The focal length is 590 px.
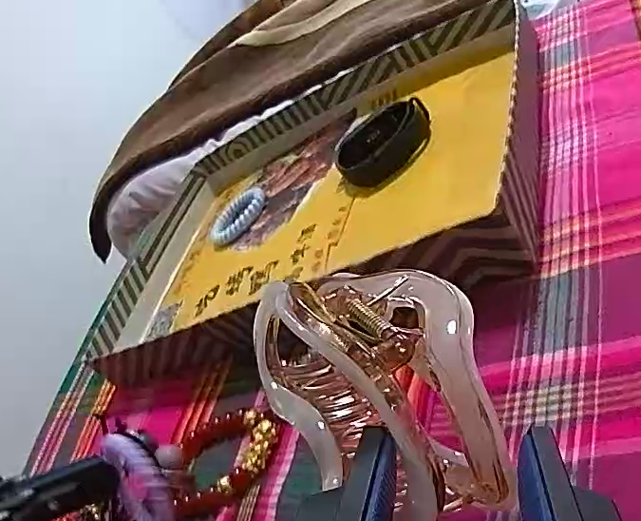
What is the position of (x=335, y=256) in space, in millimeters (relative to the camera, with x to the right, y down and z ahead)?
(8, -2, 321)

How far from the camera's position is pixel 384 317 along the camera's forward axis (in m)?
0.141

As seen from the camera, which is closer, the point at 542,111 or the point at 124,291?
the point at 542,111

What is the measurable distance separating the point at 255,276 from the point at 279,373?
21.9 cm

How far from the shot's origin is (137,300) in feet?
1.480

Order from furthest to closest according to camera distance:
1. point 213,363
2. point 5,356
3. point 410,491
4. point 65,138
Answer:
1. point 65,138
2. point 5,356
3. point 213,363
4. point 410,491

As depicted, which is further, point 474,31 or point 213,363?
point 474,31

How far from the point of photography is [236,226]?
0.424m

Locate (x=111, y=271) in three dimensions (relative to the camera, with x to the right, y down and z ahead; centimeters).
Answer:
(-62.2, 2.4, 165.7)

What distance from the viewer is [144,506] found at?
24.2cm

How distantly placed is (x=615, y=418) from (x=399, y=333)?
7.7cm

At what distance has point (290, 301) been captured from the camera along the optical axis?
0.145m

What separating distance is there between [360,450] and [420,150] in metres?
0.257

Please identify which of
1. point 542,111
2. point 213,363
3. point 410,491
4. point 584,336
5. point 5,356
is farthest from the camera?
point 5,356

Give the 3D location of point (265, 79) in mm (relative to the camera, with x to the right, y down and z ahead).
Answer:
(-95, -284, 897)

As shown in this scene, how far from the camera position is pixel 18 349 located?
1388mm

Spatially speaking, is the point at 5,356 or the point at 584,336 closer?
the point at 584,336

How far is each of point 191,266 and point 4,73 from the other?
57.00 inches

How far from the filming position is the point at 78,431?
419 mm

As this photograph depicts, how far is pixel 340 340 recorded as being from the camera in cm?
13.9

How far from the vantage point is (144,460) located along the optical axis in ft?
0.801

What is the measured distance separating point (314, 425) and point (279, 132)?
38.3 cm

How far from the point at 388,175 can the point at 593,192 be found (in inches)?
5.38
